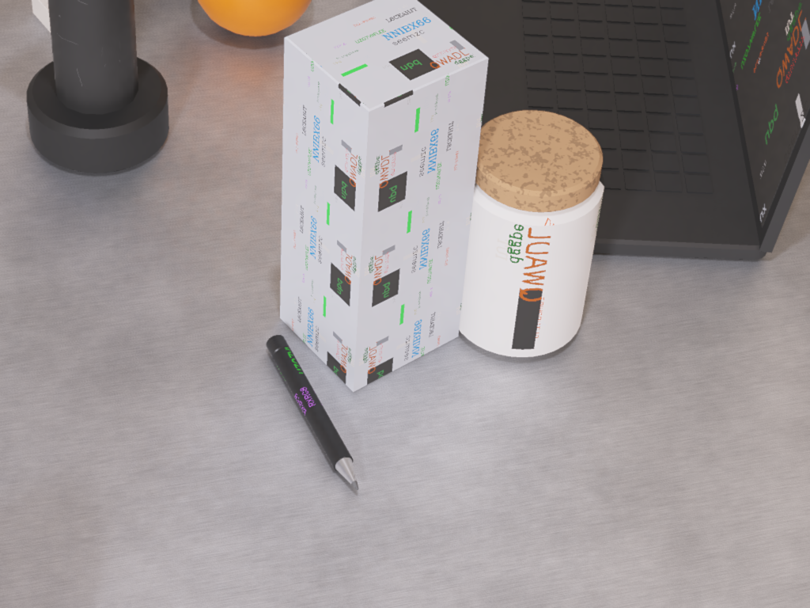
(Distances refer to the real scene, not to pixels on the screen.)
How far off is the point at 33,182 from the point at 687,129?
41.2cm

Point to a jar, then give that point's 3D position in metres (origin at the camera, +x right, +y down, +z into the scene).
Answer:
(531,233), at (0.067, -0.038, 1.034)

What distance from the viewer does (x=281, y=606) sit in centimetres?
97.7

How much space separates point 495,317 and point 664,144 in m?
0.215

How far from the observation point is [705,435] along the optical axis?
1.075 meters

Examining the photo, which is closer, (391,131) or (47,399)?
(391,131)

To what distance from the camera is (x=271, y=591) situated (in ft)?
3.226

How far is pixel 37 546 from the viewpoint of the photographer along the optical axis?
995mm

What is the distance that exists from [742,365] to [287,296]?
26.3cm

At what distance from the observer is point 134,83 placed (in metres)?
1.193

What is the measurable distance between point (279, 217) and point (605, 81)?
24.4 centimetres

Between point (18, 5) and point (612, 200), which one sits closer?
point (612, 200)

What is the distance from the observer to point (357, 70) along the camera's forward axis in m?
0.962

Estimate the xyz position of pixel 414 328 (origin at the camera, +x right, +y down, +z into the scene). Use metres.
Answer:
(0.005, 0.014, 1.083)

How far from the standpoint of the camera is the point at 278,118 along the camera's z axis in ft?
4.091

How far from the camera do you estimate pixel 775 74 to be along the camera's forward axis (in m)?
1.177

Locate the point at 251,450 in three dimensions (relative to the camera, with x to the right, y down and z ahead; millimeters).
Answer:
(-82, 79, 1049)
